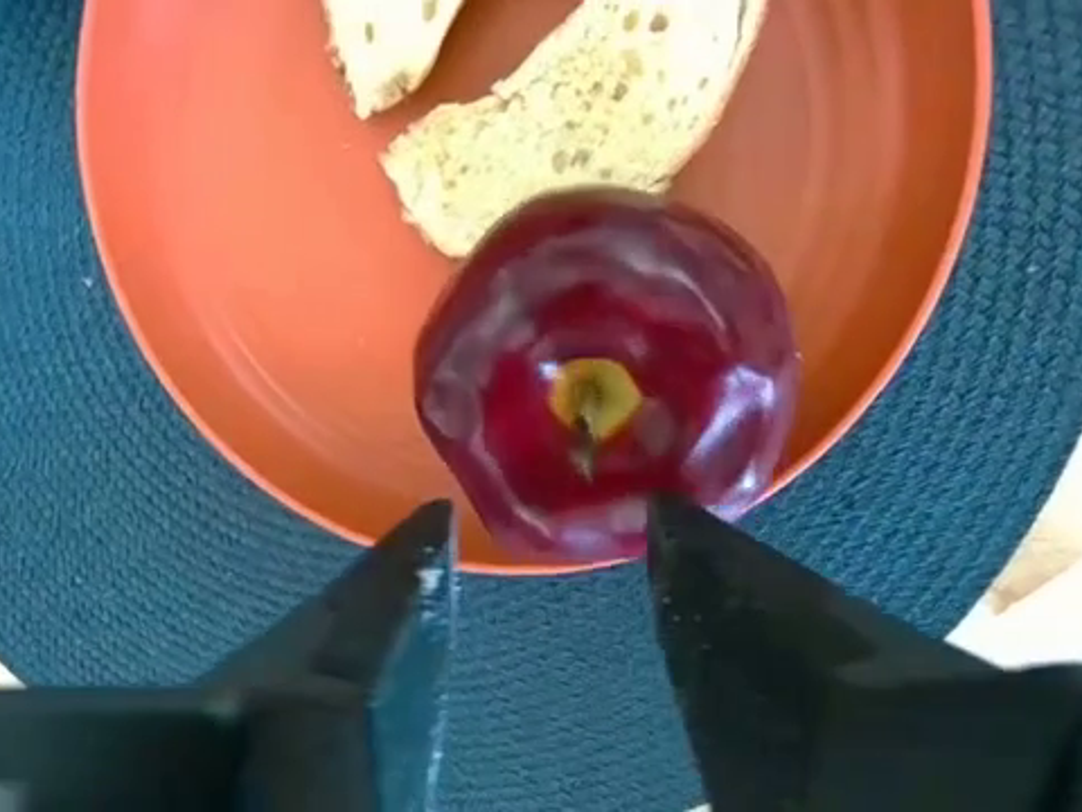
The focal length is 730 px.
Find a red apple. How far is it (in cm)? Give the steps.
Position in the image: (605, 404)
Endpoints: (415, 375), (796, 375)
Span in pixels = 796 - 415 = 381 px
True span ~ 6.3 cm
Depth = focal length * true span / span in pixels = 730 * 6.3 / 381 = 12.1 cm
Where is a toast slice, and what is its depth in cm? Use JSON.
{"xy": [578, 91], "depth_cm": 15.9}
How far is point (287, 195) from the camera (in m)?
0.193
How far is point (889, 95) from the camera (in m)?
0.151
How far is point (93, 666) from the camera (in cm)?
25.9
